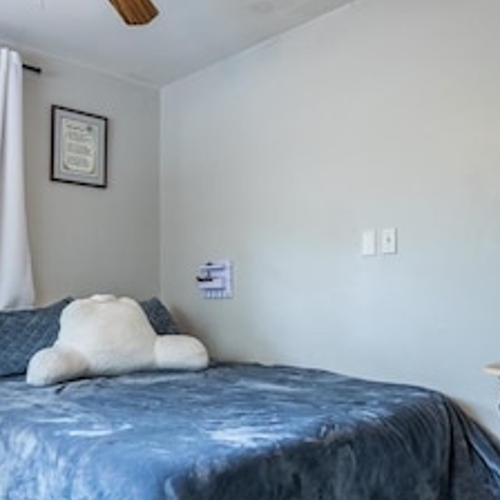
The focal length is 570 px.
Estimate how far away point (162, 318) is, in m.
3.354
